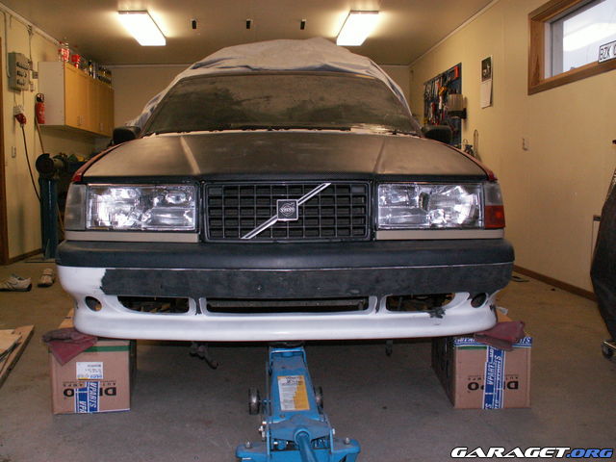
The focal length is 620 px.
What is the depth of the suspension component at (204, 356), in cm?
250.0
